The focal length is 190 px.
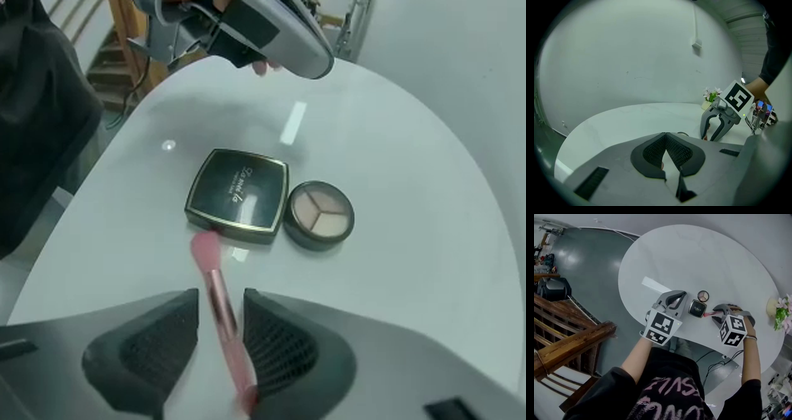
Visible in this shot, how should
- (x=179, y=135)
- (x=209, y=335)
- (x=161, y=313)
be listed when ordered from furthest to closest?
(x=179, y=135) > (x=209, y=335) > (x=161, y=313)

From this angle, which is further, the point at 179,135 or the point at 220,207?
the point at 179,135

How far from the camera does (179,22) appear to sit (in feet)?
0.32

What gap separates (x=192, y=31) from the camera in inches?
4.34

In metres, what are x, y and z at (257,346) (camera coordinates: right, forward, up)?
(-0.001, 0.097, -0.077)

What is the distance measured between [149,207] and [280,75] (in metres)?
0.28

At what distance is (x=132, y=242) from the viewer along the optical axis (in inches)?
4.67

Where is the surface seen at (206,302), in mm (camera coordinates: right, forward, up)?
(-34, 112, -59)

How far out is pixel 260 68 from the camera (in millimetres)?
151

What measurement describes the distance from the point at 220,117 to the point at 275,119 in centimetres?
6.5

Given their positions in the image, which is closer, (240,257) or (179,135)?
(240,257)

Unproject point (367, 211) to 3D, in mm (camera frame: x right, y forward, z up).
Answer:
(93, 166, -2)

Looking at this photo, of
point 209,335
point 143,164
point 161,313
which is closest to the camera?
point 161,313

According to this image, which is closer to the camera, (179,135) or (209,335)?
(209,335)

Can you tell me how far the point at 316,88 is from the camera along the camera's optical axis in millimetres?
265

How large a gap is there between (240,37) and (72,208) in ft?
0.64

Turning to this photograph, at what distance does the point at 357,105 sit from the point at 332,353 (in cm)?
30.9

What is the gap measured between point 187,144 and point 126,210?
0.09m

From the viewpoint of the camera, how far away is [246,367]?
0.12m

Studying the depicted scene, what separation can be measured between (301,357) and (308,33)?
0.558 feet

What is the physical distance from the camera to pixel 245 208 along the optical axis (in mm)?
128

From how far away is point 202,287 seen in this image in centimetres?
11.6

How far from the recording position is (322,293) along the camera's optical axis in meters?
0.13
